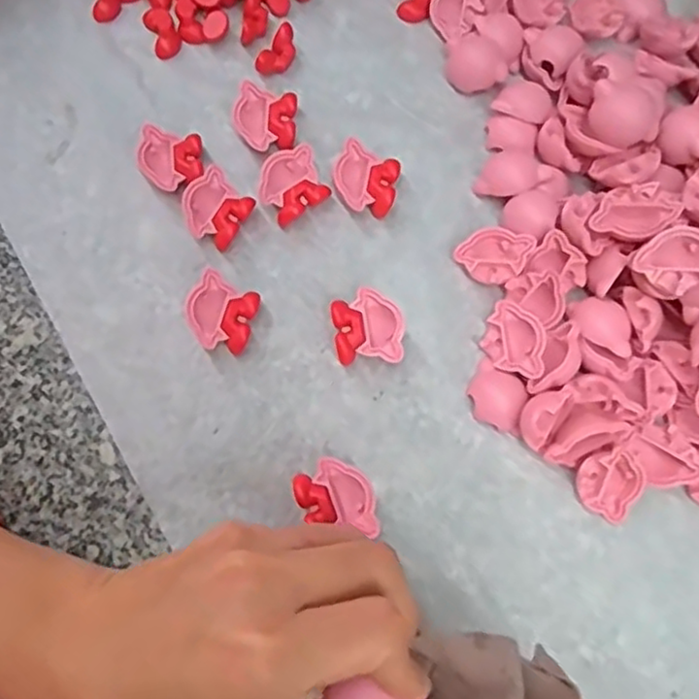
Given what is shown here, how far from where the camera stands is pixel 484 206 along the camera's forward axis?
1.157ft

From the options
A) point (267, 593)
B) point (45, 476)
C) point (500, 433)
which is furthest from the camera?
point (500, 433)

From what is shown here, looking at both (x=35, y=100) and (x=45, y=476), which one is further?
(x=35, y=100)

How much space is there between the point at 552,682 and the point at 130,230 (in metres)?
0.269

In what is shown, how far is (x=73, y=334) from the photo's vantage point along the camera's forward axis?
31.2 centimetres

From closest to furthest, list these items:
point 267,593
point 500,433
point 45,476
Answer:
point 267,593 → point 45,476 → point 500,433

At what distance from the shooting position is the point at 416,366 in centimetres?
32.9

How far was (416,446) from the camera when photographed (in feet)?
1.054

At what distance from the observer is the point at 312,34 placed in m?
0.365

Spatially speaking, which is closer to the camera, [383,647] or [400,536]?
[383,647]

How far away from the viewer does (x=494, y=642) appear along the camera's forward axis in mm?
249

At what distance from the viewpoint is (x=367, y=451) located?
317mm

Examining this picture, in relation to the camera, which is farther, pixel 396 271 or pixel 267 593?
pixel 396 271

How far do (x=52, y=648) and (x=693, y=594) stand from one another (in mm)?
273

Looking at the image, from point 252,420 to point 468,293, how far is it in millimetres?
126

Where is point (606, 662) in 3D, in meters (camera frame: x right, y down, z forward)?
(0.109, 0.134, 0.310)

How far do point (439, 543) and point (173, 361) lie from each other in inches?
5.94

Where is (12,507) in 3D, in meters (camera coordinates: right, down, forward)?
(-0.157, 0.073, 0.293)

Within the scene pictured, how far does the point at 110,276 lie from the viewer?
1.048 feet

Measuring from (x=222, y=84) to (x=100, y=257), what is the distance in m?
0.120

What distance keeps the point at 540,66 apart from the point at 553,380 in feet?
0.562

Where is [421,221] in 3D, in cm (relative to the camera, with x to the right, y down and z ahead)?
(3.7, -6.8, 34.8)

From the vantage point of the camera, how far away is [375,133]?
1.160ft
